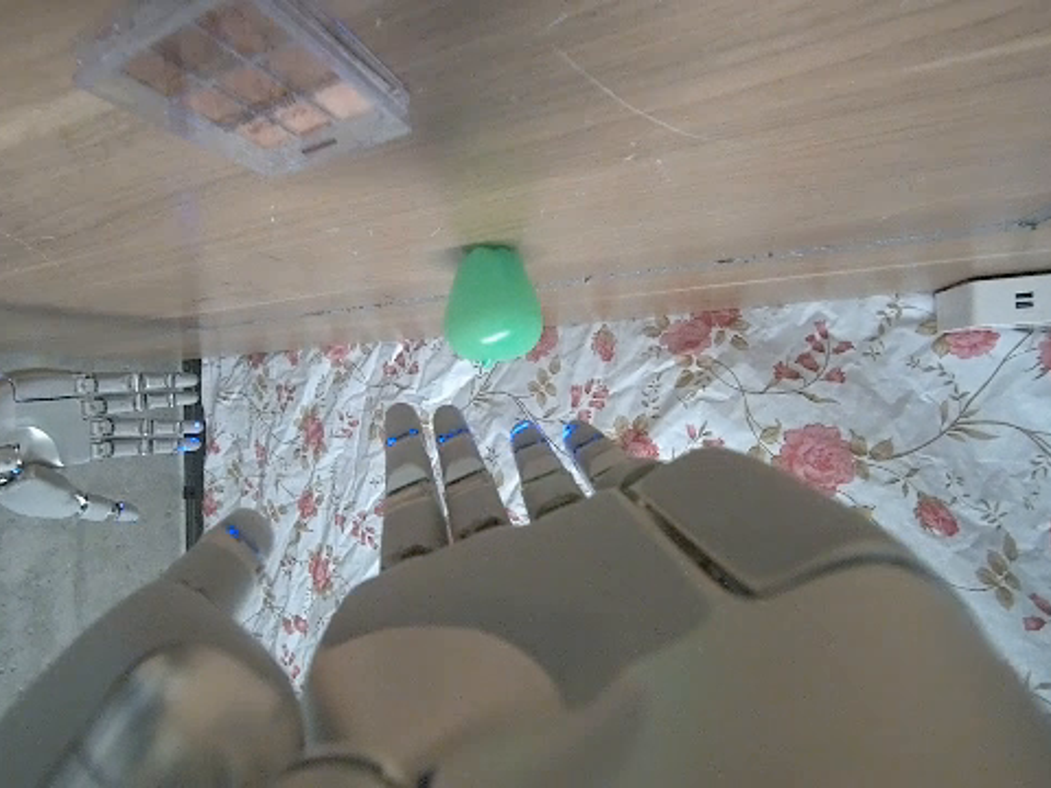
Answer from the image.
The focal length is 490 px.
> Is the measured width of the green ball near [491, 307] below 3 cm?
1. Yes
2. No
2
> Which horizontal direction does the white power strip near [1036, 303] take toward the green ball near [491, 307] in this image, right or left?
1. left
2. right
1
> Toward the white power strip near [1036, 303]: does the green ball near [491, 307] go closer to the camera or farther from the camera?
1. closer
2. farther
2
